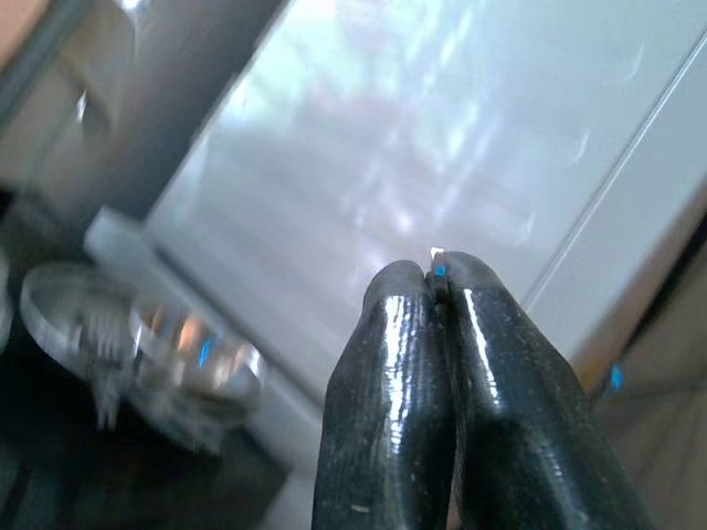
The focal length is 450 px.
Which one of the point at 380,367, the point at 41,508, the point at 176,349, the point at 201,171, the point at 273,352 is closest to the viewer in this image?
the point at 380,367

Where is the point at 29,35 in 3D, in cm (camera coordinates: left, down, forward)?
(25.2, -17.2, 34.4)

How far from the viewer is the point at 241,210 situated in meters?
0.552

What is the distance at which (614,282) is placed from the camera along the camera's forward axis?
14.78 inches

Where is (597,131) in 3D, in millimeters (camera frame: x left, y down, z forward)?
(-230, -119, 420)

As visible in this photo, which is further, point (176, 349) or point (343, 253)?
point (343, 253)

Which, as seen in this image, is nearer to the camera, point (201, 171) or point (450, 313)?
point (450, 313)

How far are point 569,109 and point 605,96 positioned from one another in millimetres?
33

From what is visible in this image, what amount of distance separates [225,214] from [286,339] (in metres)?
0.188

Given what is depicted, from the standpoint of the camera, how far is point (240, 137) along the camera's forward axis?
23.32 inches

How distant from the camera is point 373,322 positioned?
0.069m

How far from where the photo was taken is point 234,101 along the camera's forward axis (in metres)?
0.616

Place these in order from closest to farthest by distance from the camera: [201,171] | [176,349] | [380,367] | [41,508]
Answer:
[380,367], [41,508], [176,349], [201,171]

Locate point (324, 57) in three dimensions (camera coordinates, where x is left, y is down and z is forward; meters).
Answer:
(0.040, -0.263, 0.584)

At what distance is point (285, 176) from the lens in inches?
21.49

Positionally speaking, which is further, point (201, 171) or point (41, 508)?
point (201, 171)

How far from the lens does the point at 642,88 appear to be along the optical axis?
0.412m

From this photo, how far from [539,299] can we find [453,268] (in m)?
0.349

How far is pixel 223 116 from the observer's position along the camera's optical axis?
2.019 feet

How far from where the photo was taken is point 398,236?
0.466m

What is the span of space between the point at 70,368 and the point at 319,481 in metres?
0.272

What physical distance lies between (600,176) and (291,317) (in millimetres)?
334

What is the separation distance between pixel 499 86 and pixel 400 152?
124 millimetres
